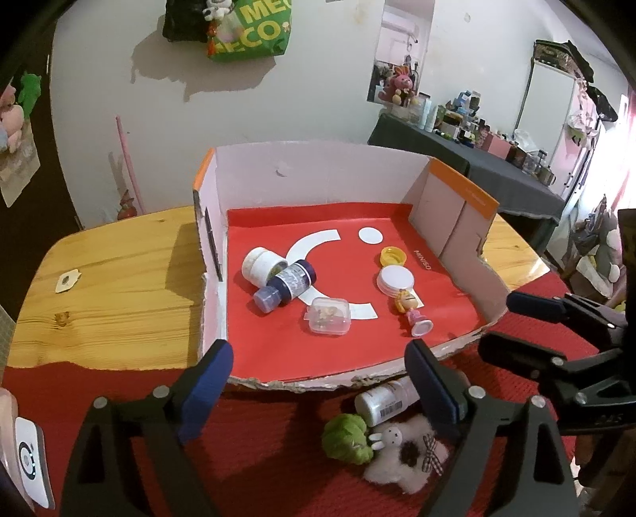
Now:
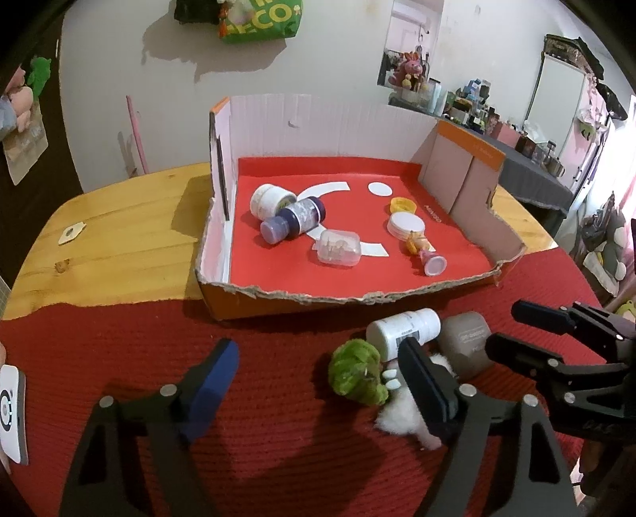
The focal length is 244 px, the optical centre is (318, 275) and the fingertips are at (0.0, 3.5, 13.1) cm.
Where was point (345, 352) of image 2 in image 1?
[336, 425]
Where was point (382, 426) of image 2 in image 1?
[368, 479]
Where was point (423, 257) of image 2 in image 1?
[410, 319]
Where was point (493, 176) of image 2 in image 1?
[485, 223]
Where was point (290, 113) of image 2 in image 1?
[277, 161]
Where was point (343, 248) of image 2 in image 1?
[333, 315]
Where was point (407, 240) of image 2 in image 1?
[396, 298]
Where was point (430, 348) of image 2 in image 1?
[413, 410]
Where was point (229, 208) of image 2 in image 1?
[221, 270]
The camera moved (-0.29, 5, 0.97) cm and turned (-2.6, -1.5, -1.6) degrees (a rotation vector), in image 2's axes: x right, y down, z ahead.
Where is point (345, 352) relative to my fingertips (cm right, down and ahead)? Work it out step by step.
Match in image 1: (336, 425)
Lens distortion: too large to triangulate
Depth by eye ≈ 13.5 cm
Right of the camera ≈ 1.6 cm
Down from the camera ≈ 4.4 cm
Offset = (right, down, depth) - fingertips = (1.6, 4.4, 13.5) - (0.0, 3.5, 13.1) = (1.6, 0.9, 0.4) cm
Between the fingers? maybe
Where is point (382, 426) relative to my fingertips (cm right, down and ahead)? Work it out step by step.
Match in image 1: (368, 479)
Lens distortion: too large to triangulate
Depth by eye ≈ 12.3 cm
Right of the camera ≈ 3.9 cm
Down from the camera ≈ 9.1 cm
Offset = (right, down, depth) - fingertips = (3.9, 9.1, 12.3) - (0.0, 3.5, 13.1) = (3.9, 5.6, -0.8) cm
Between the fingers? no
